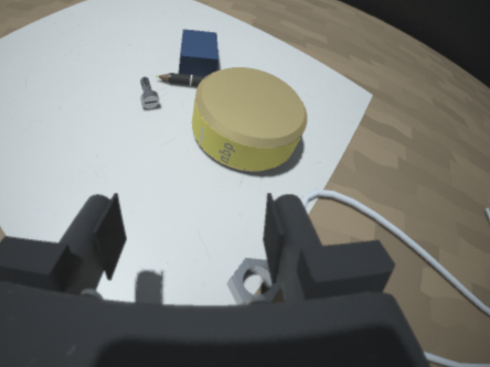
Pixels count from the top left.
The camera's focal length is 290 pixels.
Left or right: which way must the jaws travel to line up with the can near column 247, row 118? My answer: right.
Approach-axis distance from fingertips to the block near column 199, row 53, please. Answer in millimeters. About 184 mm.
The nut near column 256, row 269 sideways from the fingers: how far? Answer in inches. Something like 1.3 in to the right.
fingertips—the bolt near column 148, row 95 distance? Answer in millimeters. The fingertips are 142 mm from the bolt near column 148, row 95.
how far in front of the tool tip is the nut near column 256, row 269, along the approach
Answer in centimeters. 3.1 cm in the pointing direction.
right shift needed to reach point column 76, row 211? No
